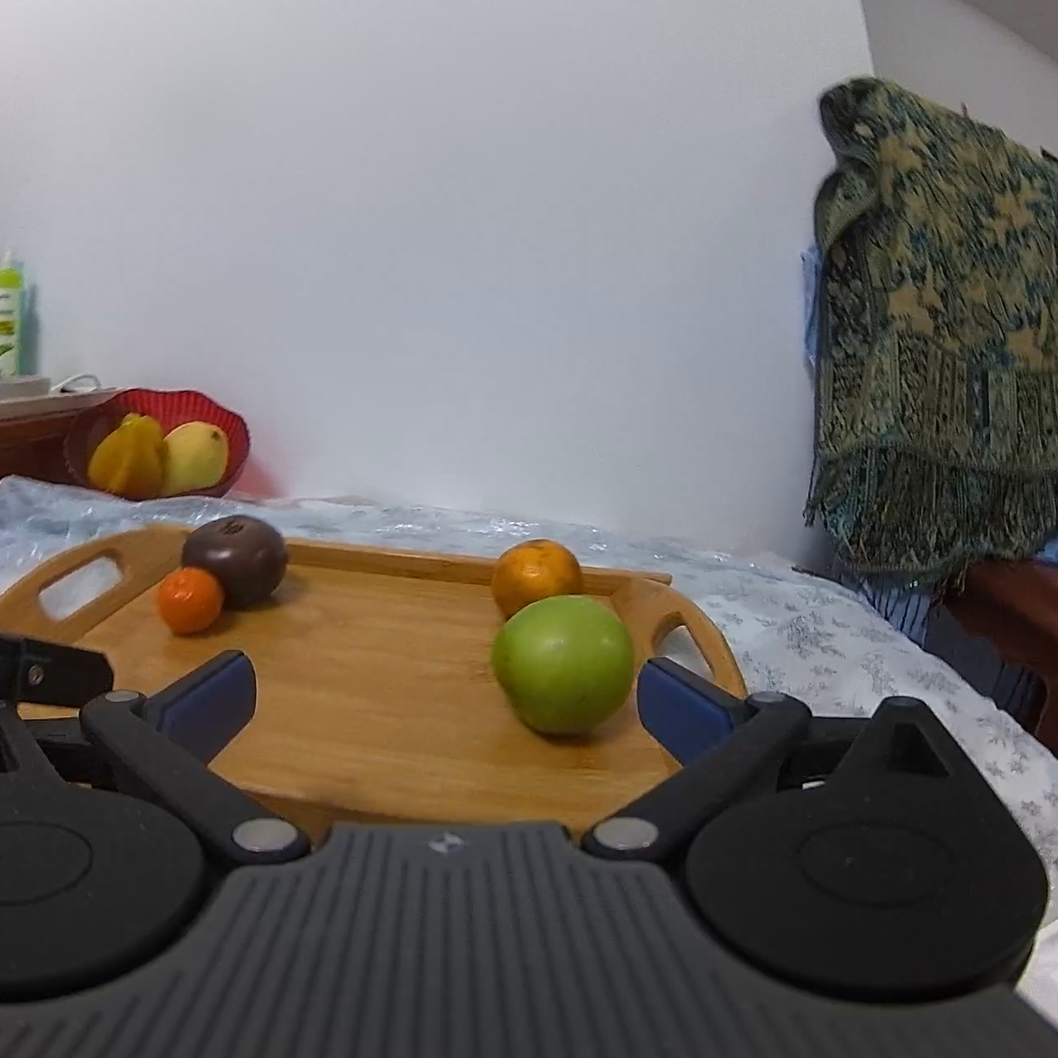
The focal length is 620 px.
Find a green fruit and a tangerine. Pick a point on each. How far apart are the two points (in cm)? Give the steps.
Green fruit: at (563, 659), depth ≈ 23.1 cm
Tangerine: at (536, 568), depth ≈ 34.0 cm
Difference across the image ≈ 2.5 cm
Depth difference = 34.0 − 23.1 = 10.9 cm
Straight-line distance = √(difference across the image² + depth difference²) = √(2.5² + 10.9²) = 11.2 cm
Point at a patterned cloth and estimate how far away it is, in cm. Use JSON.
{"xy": [964, 419], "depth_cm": 55.9}
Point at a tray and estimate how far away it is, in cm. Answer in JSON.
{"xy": [383, 714], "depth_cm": 25.9}
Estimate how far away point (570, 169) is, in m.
0.668
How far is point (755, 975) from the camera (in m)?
0.035
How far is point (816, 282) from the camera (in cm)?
62.9
